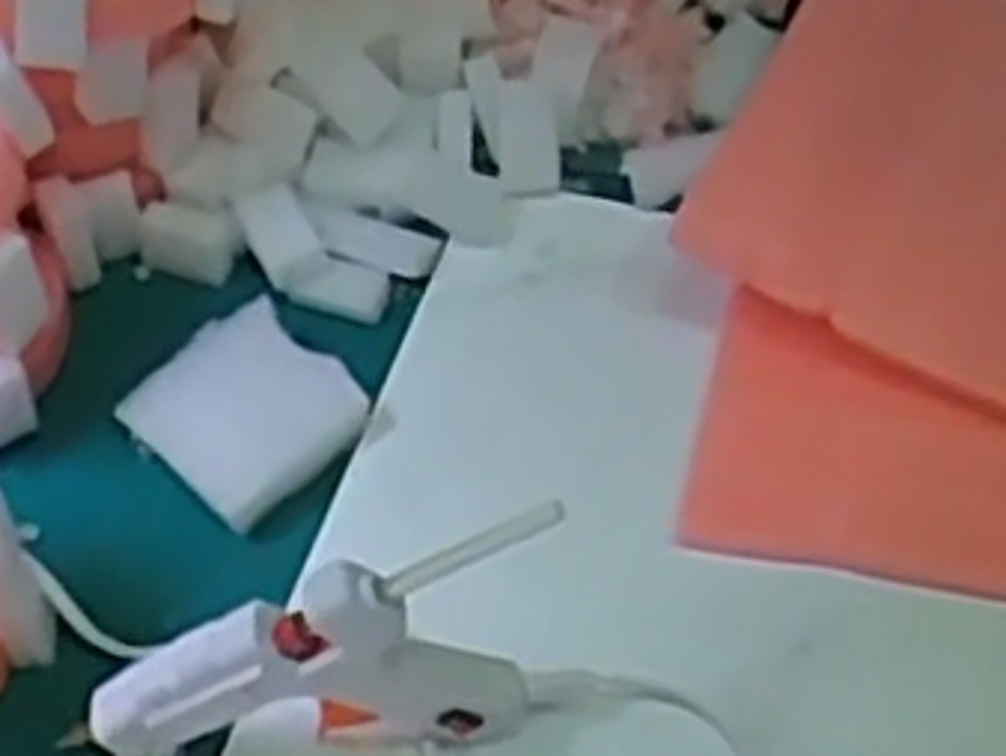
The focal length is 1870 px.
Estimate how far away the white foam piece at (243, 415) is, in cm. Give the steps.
Opposite edges: (191, 493), (339, 359)
Actual size ≈ 8.0 cm
Size in the image = √((339 − 191)² + (493 − 359)²) = 200 px
Depth = focal length × actual size ÷ size in the image = 1870 × 8.0 ÷ 200 = 74.8 cm
